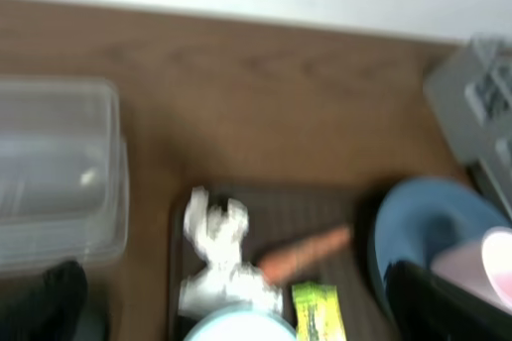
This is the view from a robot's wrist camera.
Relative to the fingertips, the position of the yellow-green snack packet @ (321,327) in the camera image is lower.
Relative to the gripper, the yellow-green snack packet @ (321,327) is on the right.
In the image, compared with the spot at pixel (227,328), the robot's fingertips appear higher.
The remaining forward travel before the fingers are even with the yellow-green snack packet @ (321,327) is 14.1 cm.
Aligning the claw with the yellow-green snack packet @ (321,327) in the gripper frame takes 8.6 cm to the right and 21.2 cm down.
